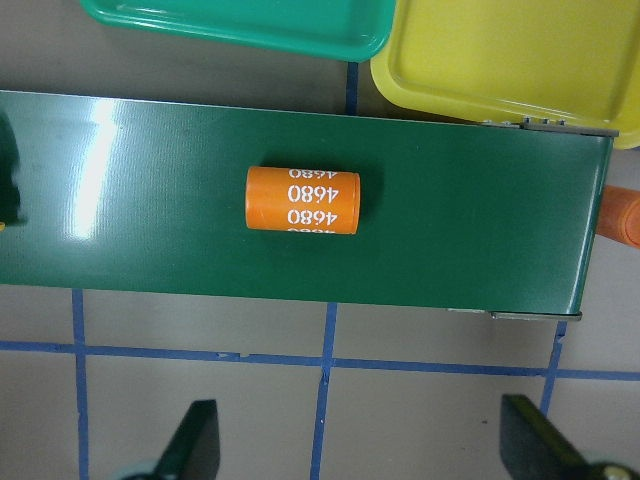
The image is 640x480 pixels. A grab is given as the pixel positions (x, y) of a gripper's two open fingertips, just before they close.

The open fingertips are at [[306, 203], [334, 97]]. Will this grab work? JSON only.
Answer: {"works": false, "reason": "finger_hits_object"}

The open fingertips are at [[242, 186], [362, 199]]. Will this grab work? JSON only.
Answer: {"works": true}

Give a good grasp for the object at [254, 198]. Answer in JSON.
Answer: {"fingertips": [[300, 239], [305, 153]]}

